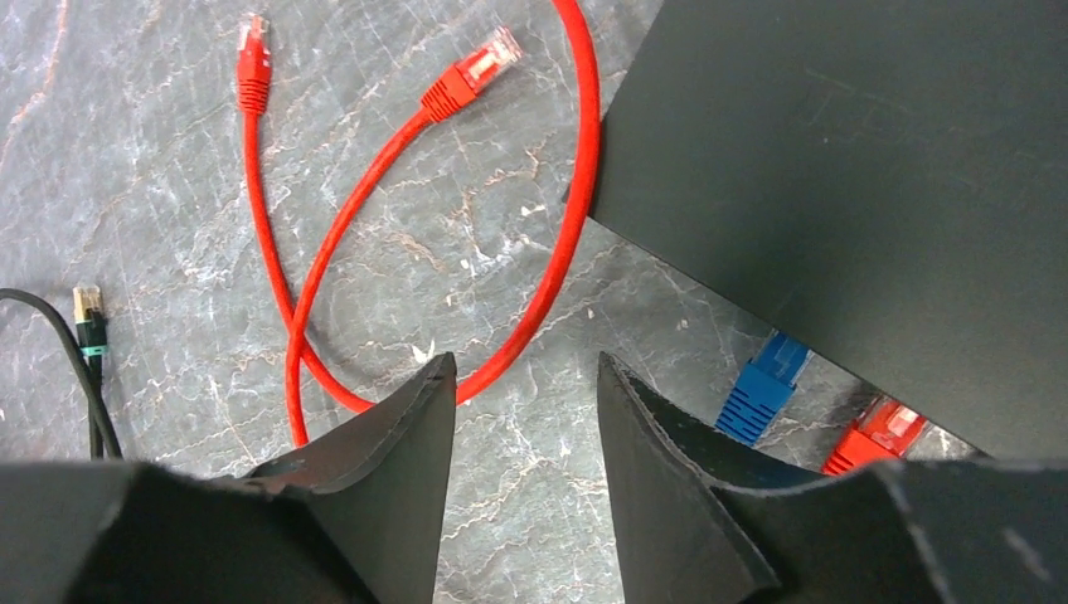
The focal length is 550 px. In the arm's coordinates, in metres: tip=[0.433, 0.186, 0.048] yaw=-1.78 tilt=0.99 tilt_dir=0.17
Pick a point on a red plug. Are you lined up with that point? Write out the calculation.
Red plug: at (472, 72)
Going straight down, the gripper lands at: (582, 355)
Gap right in the picture ≈ -0.034 m
Gap up in the picture ≈ 0.096 m
Picture right, in the arm's axes = (cos(yaw), sin(yaw)) = (cos(-1.78), sin(-1.78)) = (-0.208, -0.978)
Picture up, in the arm's axes = (-sin(yaw), cos(yaw)) = (0.978, -0.208)
Move = gap right × picture right + gap up × picture up = -0.034 × (-0.208, -0.978) + 0.096 × (0.978, -0.208) = (0.101, 0.013) m
New position = tip + move = (0.433, 0.186) + (0.101, 0.013) = (0.534, 0.199) m
Length of the move = √(0.101² + 0.013²) = 0.102 m
Lined up (within 0.02 m)? 0.102 ≥ 0.02, so no
